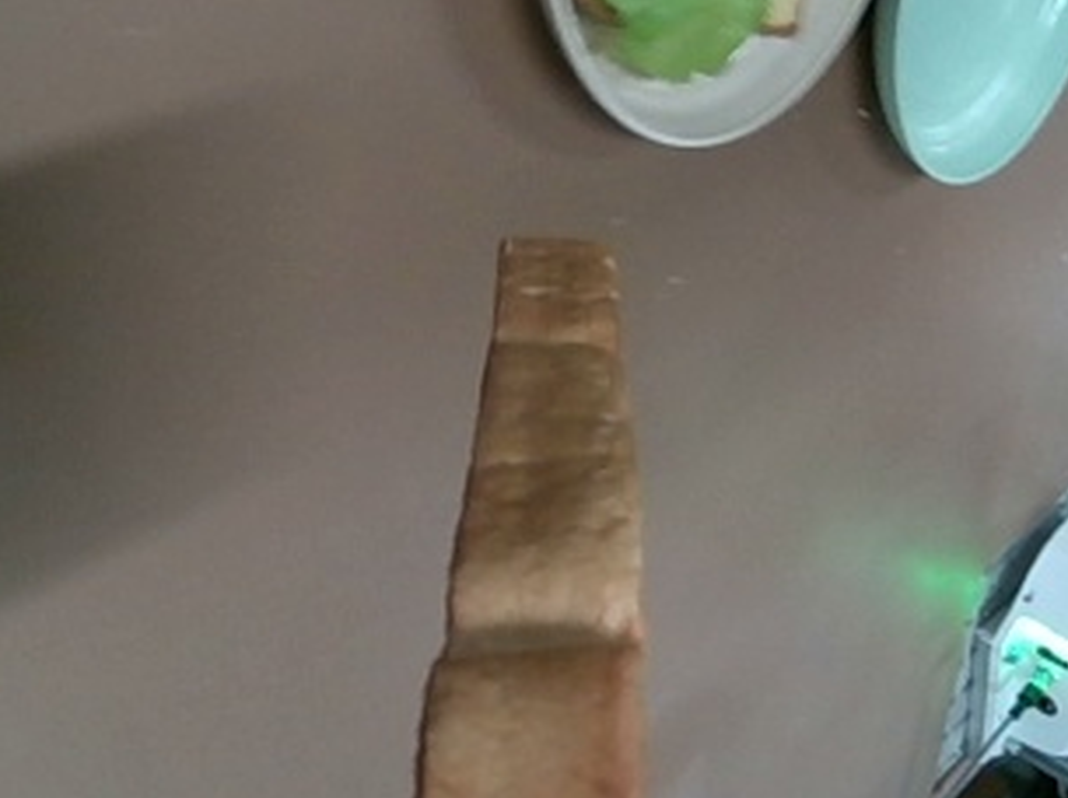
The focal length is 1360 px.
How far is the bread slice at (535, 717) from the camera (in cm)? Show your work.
Physical size ≈ 1.9 cm
Edges: (425, 708), (642, 726)
Apparent size = sqrt((642 - 425)^2 + (726 - 708)^2) = 218 px
Depth = focal length * physical size / apparent size = 1360 * 1.9 / 218 = 11.9 cm
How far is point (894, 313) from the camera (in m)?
0.743
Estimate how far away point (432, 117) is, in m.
0.436
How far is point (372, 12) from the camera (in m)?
0.404
